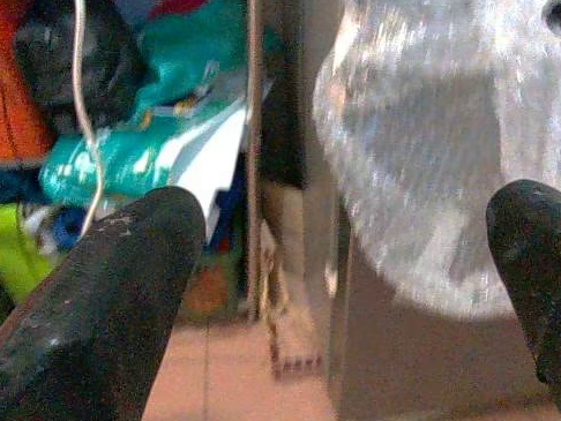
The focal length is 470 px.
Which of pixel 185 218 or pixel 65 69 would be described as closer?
pixel 185 218

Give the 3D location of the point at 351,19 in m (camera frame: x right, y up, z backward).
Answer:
(0.044, 0.120, -0.283)

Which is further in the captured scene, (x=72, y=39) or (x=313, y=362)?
(x=313, y=362)

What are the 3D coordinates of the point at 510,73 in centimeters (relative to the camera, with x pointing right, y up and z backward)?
(12.7, 7.6, -24.5)

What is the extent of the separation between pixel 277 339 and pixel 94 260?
816 mm

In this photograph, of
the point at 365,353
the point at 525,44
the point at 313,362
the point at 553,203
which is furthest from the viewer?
the point at 313,362

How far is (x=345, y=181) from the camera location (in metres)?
0.344

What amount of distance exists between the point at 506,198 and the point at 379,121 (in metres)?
0.227

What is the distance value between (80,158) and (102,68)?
0.112 metres

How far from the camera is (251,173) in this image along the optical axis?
2.242 feet

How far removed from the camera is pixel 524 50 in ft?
0.770

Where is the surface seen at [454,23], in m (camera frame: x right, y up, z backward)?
(0.097, 0.105, -0.249)

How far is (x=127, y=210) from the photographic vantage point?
0.277 feet

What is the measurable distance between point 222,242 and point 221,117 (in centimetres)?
22.9

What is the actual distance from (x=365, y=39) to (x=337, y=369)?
517 millimetres

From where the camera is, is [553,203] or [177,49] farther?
[177,49]

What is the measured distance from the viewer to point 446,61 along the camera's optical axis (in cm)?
26.3

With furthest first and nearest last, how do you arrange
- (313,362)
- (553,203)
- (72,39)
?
(313,362)
(72,39)
(553,203)

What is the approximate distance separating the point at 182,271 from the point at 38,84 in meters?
0.541

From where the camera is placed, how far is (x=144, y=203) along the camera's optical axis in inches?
3.48

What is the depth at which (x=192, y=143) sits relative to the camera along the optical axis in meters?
0.584

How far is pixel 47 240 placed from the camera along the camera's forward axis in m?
0.723

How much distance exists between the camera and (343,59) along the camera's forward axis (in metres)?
0.296
